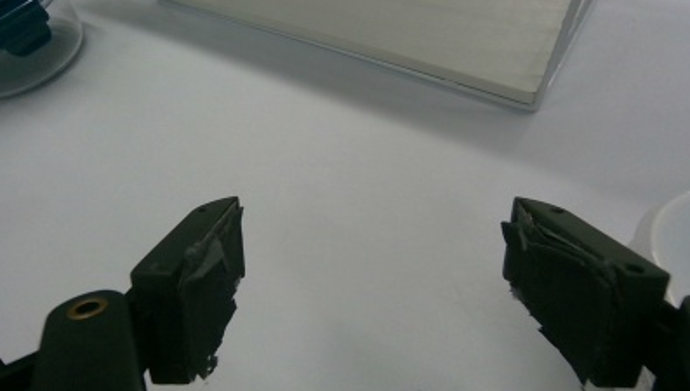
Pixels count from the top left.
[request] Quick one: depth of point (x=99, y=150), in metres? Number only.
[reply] 0.285
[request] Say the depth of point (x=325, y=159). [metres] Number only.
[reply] 0.251
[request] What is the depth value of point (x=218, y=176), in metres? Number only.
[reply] 0.256
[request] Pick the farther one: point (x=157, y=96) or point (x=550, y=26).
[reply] point (x=157, y=96)
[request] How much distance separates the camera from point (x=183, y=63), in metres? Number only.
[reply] 0.332
